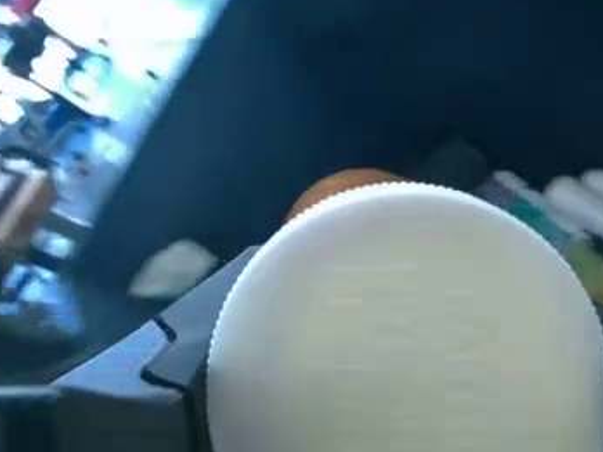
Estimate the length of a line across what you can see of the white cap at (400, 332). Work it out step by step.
Real size ≈ 4.5 cm
Endpoints: (213, 332), (602, 332)
Size in pixels = 602 - 213 = 389 px
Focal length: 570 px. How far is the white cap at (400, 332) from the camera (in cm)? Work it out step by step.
Depth = focal length * real size / size in pixels = 570 * 4.5 / 389 = 6.6 cm
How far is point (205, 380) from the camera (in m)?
0.063
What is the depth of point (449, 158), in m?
0.454
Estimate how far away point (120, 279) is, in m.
0.385
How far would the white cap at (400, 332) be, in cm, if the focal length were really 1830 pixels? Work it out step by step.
Depth = focal length * real size / size in pixels = 1830 * 4.5 / 389 = 21.2 cm
